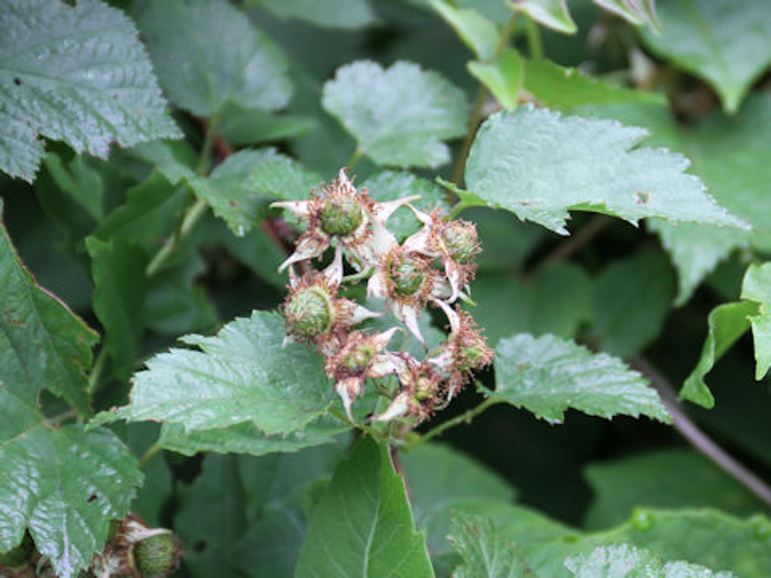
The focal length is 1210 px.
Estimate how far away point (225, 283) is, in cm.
37.7
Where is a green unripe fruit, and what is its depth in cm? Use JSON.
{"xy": [310, 312], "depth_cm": 22.6}
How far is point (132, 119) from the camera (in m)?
0.256
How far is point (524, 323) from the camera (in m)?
0.363
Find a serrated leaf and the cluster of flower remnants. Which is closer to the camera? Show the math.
Serrated leaf: pixel (582, 170), depth ≈ 25.6 cm
Cluster of flower remnants: pixel (391, 284), depth ≈ 23.0 cm
Compare the depths: 23.0 < 25.6
Closer: cluster of flower remnants
